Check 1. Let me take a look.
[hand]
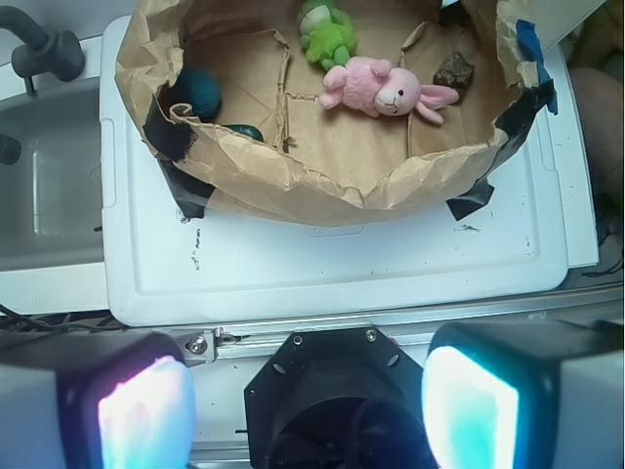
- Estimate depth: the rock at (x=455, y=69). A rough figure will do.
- 10 inches.
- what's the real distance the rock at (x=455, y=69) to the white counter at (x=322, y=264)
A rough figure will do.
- 8 inches.
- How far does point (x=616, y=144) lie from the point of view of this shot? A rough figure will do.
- 15 inches.
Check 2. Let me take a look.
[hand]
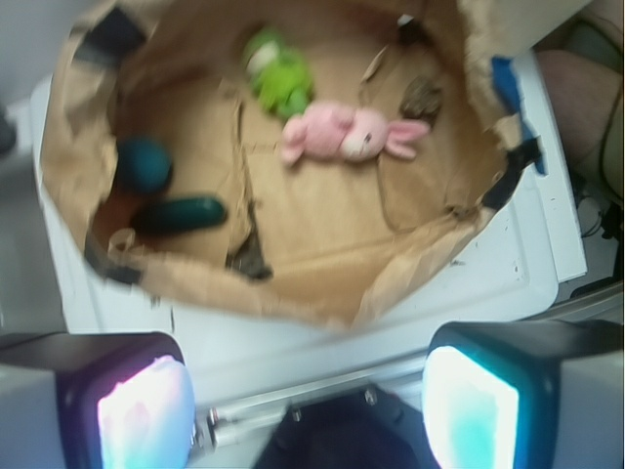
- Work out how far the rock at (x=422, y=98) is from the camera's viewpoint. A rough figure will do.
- 9 inches.
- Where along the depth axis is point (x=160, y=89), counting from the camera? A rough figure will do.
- 10 inches.
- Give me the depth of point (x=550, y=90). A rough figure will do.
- 16 inches.
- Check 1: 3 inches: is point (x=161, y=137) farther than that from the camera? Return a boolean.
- True
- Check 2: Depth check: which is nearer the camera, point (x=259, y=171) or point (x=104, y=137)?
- Point (x=104, y=137).
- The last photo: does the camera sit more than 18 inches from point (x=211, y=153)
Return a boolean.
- False
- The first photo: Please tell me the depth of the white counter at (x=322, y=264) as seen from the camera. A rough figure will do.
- 11 inches.
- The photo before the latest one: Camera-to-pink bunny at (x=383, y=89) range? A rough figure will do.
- 10 inches.
